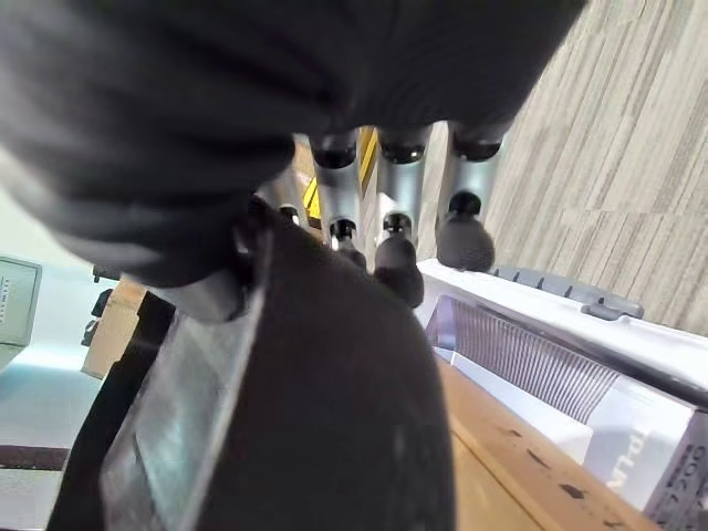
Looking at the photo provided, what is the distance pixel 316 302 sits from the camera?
0.264ft

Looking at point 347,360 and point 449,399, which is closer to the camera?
point 347,360

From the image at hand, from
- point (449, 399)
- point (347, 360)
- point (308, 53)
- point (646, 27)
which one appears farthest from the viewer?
point (646, 27)

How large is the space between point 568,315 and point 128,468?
1.088 ft

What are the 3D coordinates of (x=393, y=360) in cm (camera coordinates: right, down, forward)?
(1.4, 1.8, 8.3)

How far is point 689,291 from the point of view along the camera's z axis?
24.40 inches

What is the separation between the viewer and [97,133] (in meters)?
0.05

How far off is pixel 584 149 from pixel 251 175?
107.4cm

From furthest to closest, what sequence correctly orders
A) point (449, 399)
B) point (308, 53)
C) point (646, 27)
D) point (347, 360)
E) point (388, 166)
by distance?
1. point (646, 27)
2. point (449, 399)
3. point (388, 166)
4. point (347, 360)
5. point (308, 53)

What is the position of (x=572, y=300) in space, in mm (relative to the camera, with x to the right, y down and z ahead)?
(214, 15, 317)

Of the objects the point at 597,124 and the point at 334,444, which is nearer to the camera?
the point at 334,444

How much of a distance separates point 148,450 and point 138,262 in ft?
0.18

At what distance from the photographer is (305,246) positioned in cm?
8.8

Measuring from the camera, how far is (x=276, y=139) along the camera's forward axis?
6.3 centimetres

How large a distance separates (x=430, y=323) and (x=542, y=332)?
5.60 inches

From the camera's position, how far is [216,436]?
0.06m

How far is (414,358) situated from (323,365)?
0.088 feet

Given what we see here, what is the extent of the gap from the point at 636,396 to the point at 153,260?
0.36 m

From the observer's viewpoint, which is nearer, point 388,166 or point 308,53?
point 308,53

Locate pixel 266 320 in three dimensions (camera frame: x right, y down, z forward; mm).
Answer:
(-14, 8, 73)

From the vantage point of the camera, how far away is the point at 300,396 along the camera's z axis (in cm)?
6.8

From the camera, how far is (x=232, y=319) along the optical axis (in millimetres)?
80

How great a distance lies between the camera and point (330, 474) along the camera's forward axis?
0.06m
